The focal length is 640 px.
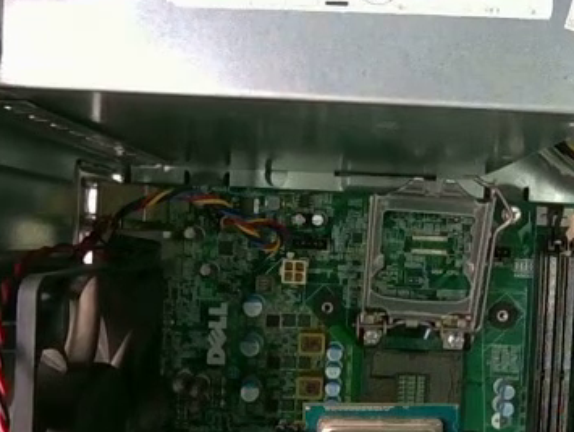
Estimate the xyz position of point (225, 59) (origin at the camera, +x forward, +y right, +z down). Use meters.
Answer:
(0.135, -0.012, -0.032)

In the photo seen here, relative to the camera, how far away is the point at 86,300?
7.48 inches

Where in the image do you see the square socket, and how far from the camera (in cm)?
[430,254], 26.8 cm

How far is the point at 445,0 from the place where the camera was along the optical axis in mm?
131

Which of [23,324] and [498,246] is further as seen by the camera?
[498,246]

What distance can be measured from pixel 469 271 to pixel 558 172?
63 millimetres

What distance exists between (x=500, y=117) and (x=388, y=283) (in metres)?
0.141

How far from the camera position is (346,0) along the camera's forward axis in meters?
0.133

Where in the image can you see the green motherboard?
(228, 335)

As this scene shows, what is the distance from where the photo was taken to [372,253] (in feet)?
0.877

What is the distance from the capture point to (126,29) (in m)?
0.137

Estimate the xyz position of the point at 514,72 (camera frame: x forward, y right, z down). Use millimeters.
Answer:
(129, 47, -30)

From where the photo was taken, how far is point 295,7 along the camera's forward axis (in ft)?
0.439

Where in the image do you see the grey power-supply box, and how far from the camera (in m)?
(293, 44), 0.134 m

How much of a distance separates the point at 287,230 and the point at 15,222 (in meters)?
0.111

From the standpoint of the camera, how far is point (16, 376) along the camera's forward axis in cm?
13.4

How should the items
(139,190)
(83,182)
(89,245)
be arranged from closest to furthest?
(89,245) → (83,182) → (139,190)

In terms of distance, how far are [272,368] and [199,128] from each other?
0.129 meters

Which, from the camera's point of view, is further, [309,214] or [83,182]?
[309,214]

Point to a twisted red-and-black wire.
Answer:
(2, 402)

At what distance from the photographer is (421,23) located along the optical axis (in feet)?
0.431
